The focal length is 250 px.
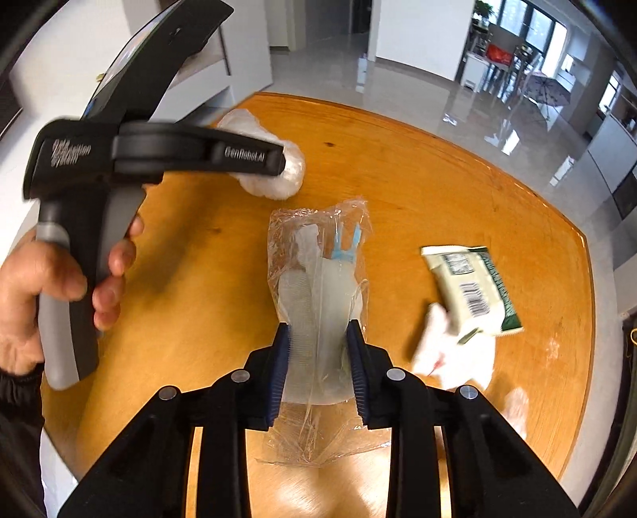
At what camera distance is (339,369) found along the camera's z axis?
11.5 centimetres

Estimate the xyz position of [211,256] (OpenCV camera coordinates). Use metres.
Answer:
(-0.100, -0.014, 0.213)

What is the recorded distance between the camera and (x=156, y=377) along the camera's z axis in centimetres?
16.3

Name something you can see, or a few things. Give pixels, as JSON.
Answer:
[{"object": "clear plastic wrapper", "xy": [319, 286]}]

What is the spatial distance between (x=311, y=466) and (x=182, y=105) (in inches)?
48.24

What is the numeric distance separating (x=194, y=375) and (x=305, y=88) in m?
1.434

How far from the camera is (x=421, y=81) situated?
1252 mm

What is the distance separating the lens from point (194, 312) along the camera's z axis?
0.191 m

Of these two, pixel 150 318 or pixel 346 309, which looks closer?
pixel 346 309

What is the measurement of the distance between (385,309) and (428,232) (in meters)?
0.095

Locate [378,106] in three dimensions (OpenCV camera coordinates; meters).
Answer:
(0.300, -0.827, 1.007)

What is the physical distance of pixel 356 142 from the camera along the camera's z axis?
28.0 centimetres

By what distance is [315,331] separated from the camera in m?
0.119

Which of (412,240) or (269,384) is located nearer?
(269,384)

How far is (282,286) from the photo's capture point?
130mm

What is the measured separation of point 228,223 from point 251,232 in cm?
2.7

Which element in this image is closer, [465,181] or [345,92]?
[465,181]

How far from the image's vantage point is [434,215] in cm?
23.5
